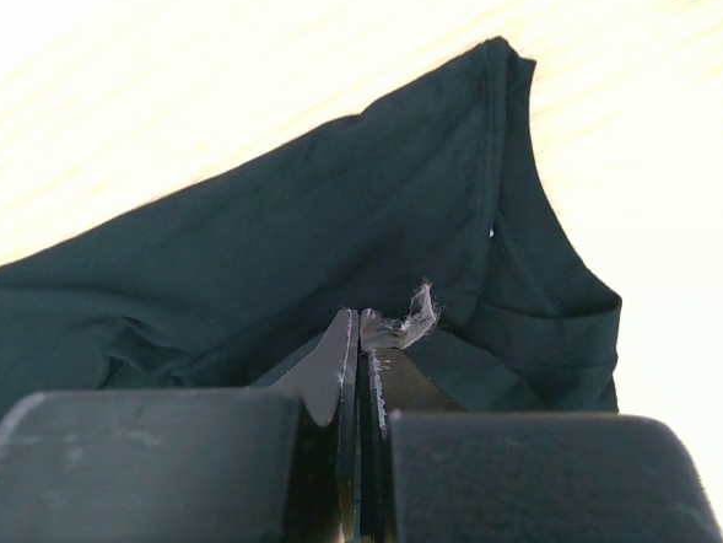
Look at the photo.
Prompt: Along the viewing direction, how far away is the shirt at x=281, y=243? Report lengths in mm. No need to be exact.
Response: The shirt at x=281, y=243 lies at roughly 290 millimeters from the camera.

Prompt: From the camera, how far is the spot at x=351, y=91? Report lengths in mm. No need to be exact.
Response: The spot at x=351, y=91 has a depth from the camera of 284 millimeters.

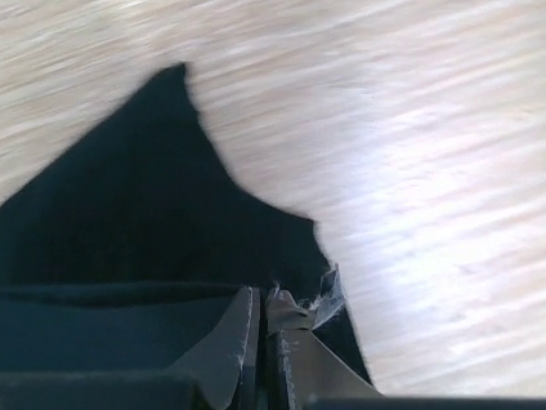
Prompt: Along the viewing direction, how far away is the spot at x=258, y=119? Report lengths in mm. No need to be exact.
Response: The spot at x=258, y=119 lies at roughly 296 millimeters from the camera.

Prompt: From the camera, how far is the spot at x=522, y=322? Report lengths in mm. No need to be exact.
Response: The spot at x=522, y=322 has a depth from the camera of 325 millimeters.

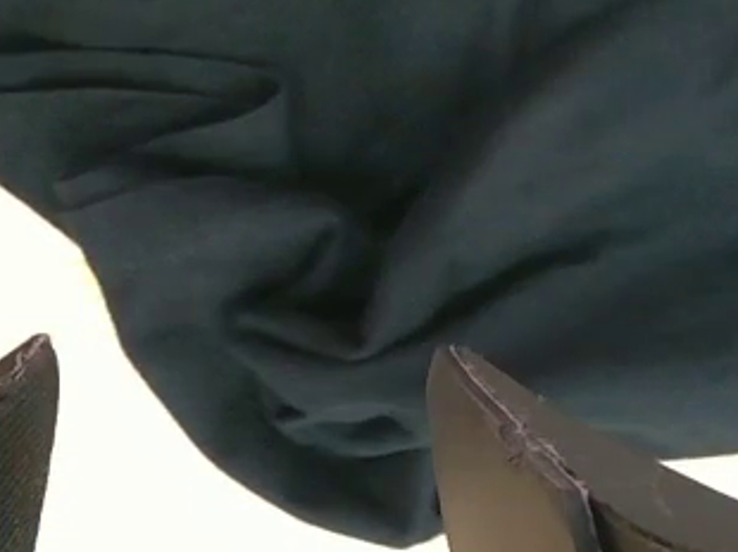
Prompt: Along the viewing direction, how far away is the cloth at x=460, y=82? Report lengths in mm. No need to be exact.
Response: The cloth at x=460, y=82 lies at roughly 248 millimeters from the camera.

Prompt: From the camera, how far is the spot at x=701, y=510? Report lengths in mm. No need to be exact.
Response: The spot at x=701, y=510 has a depth from the camera of 88 millimeters.

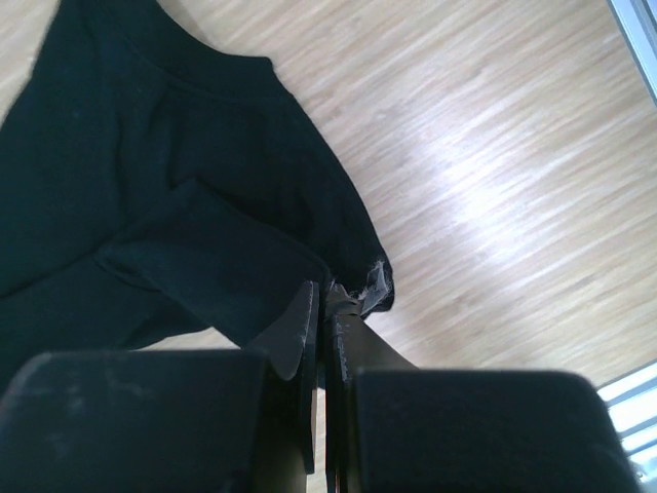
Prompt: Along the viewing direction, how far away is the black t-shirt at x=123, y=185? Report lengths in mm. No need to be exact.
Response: The black t-shirt at x=123, y=185 lies at roughly 281 millimeters from the camera.

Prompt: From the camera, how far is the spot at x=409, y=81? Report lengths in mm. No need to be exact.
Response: The spot at x=409, y=81 has a depth from the camera of 260 millimeters.

